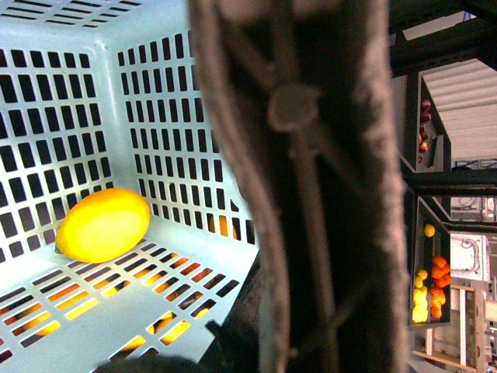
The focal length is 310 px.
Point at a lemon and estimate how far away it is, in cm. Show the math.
Location: (107, 223)
Opposite edges: (86, 197), (118, 255)
Apparent size = sqrt((118 - 86)**2 + (255 - 197)**2) = 66 px
Physical size ~ 6.3 cm
Distance = focal length * physical size / apparent size = 310 * 6.3 / 66 = 29.6 cm
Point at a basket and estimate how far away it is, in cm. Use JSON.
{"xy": [102, 112], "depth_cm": 30.9}
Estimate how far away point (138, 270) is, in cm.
28.7
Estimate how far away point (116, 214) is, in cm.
29.3
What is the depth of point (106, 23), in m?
0.263
